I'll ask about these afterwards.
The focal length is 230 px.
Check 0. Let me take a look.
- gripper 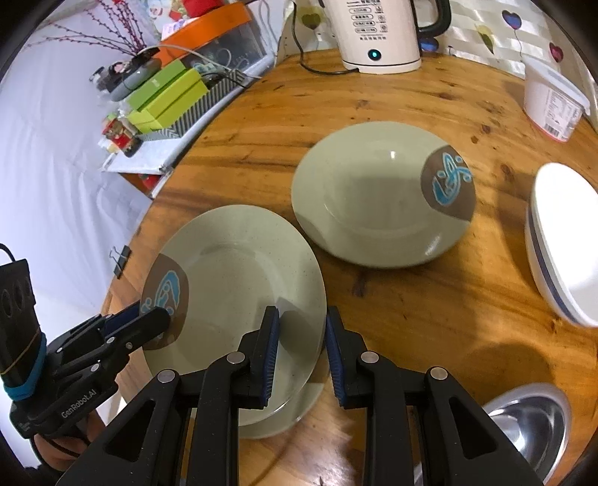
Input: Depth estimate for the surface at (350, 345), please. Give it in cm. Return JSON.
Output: {"result_cm": 8.7}
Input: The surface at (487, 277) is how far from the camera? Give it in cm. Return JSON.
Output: {"result_cm": 12.2}
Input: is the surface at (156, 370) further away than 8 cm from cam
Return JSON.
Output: {"result": true}
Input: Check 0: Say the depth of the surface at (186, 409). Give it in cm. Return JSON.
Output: {"result_cm": 6.1}
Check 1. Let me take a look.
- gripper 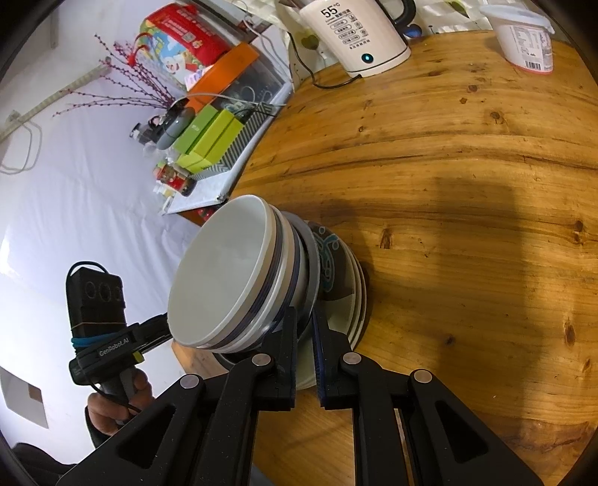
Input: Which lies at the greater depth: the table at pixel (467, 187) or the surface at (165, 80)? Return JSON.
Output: {"result": "surface at (165, 80)"}
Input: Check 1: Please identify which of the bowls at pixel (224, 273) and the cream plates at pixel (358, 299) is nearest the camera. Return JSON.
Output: {"result": "cream plates"}
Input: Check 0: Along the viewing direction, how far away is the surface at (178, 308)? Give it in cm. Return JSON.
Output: {"result_cm": 15.3}
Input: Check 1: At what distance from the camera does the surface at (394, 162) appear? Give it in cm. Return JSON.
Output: {"result_cm": 20.5}
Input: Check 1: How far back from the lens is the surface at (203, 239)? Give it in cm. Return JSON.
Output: {"result_cm": 18.6}
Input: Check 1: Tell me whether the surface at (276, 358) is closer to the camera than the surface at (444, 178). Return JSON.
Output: {"result": true}
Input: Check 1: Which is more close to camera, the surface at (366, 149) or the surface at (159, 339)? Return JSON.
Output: {"result": "surface at (159, 339)"}
